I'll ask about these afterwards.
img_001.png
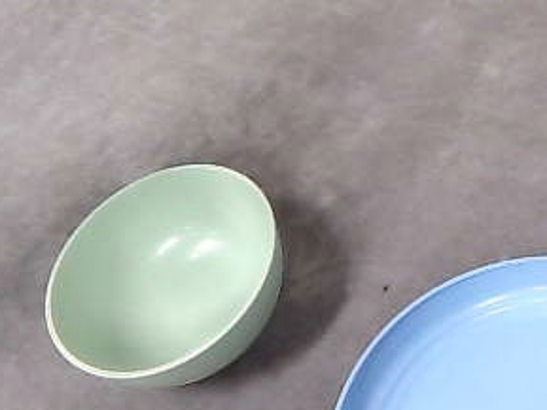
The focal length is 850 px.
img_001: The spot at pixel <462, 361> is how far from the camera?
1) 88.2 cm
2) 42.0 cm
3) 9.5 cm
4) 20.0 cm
2
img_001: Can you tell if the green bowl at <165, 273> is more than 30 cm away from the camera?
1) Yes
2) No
1
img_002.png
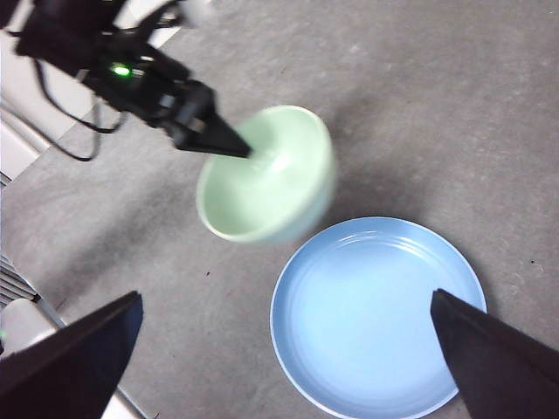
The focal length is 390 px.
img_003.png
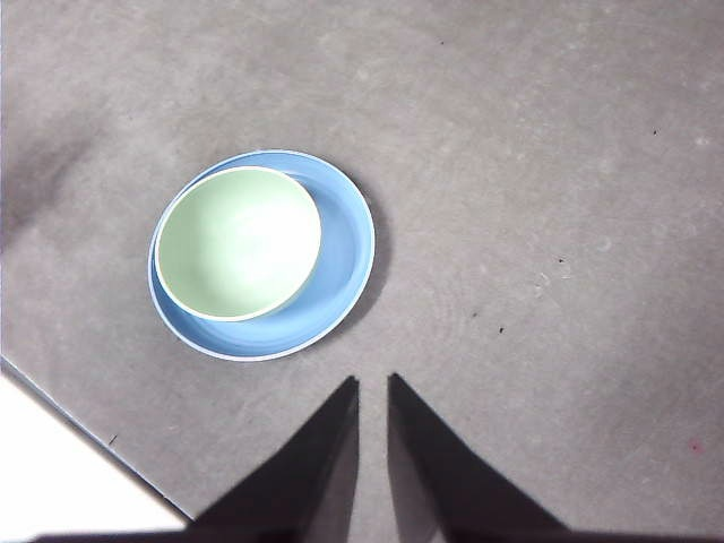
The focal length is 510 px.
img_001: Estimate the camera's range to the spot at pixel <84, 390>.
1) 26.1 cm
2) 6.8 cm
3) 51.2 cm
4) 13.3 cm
3
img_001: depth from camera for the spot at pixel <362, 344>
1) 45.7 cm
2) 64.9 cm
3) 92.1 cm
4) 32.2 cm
1
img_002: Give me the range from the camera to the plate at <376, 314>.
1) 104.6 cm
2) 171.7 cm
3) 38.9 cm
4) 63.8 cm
3
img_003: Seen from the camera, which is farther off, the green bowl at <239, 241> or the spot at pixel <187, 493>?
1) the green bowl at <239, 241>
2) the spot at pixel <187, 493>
1
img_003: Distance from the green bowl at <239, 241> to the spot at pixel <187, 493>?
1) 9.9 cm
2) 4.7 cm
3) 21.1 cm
3
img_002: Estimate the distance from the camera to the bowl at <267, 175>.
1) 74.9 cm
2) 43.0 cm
2
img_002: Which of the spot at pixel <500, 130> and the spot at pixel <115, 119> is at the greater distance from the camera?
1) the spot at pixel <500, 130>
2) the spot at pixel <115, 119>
2
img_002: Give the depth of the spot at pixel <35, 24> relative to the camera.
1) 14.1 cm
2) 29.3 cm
2
